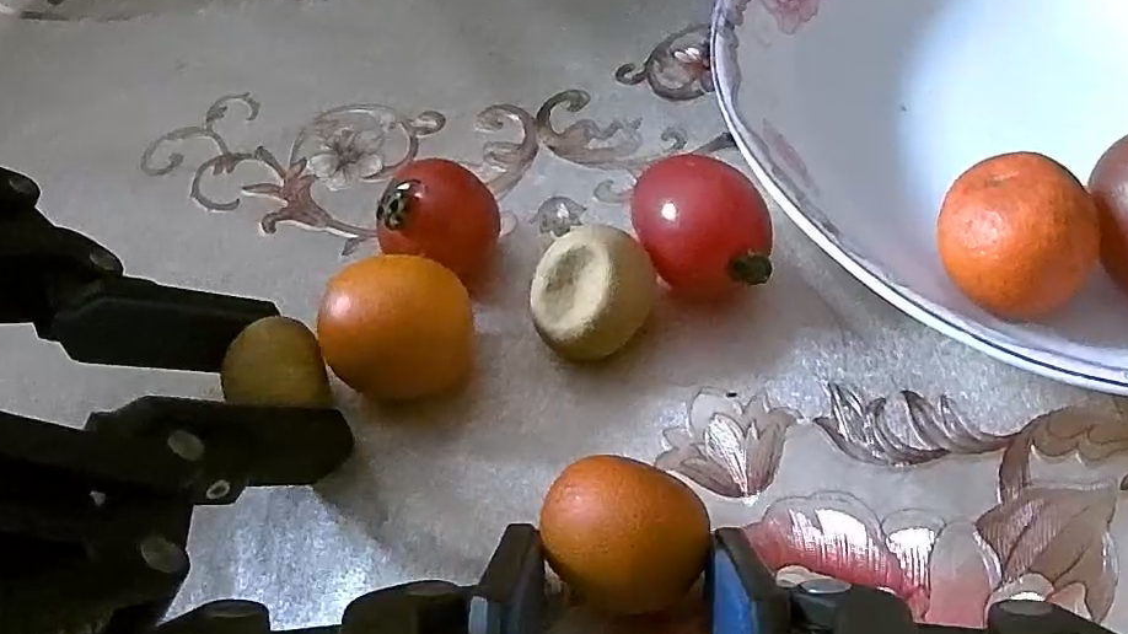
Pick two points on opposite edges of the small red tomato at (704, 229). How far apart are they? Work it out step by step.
Physical size ≈ 3.1 cm
Edge pixels: (677, 155), (727, 293)
Size in the image = √((727 - 677)² + (293 - 155)²) = 147 px
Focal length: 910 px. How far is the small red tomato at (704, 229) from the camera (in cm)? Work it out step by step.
Distance from the camera = focal length · physical size / size in the image = 910 · 3.1 / 147 = 19.2 cm
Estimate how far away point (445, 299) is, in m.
0.174
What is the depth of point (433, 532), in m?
0.171
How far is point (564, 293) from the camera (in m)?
0.180
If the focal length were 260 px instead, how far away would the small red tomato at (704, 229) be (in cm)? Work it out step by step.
Distance from the camera = focal length · physical size / size in the image = 260 · 3.1 / 147 = 5.5 cm
